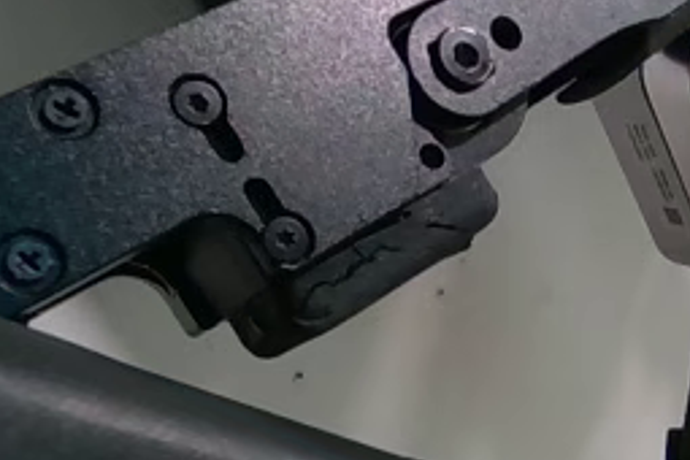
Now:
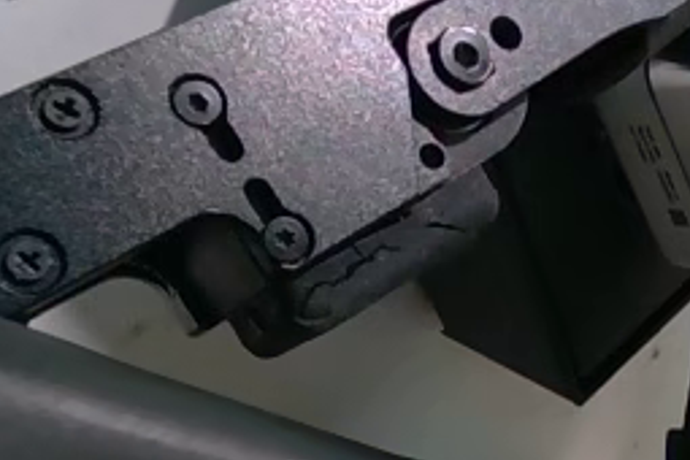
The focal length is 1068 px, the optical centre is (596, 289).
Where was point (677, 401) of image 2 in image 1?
hidden
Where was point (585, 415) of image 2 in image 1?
hidden
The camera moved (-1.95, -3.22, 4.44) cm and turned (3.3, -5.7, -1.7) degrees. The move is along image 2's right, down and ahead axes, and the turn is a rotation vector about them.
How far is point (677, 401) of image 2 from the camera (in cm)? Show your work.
In image 1: hidden, so can't triangulate
Depth ≈ 27.2 cm
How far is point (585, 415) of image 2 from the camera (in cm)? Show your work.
In image 1: hidden, so can't triangulate
Depth ≈ 24.7 cm
